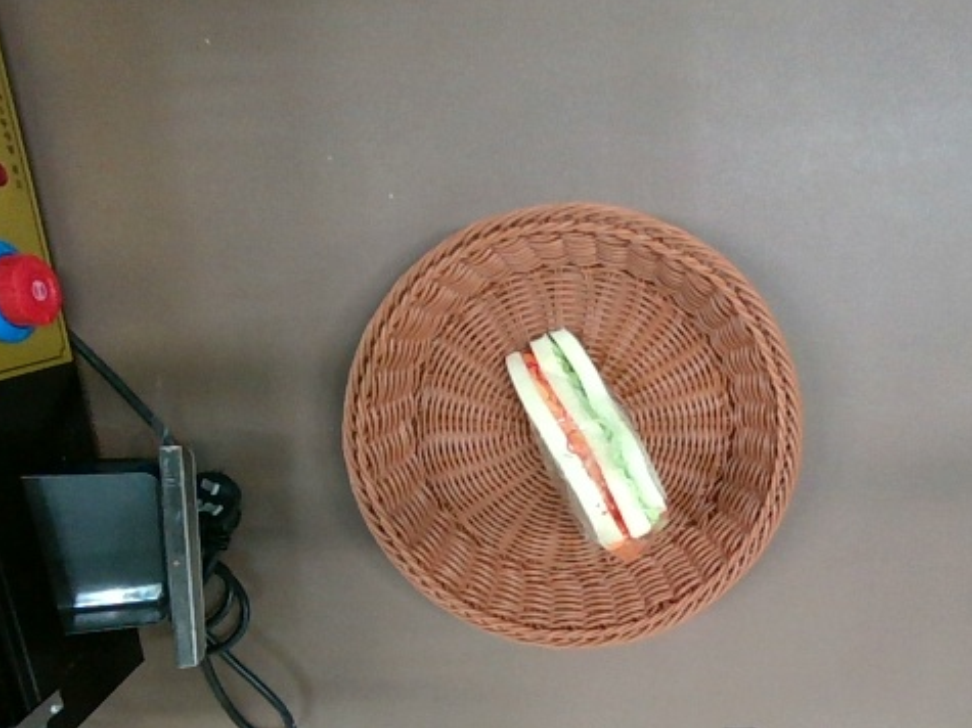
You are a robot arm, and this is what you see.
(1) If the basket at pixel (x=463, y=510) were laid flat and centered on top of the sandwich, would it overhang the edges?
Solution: Yes.
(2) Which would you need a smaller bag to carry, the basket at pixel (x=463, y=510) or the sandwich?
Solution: The sandwich.
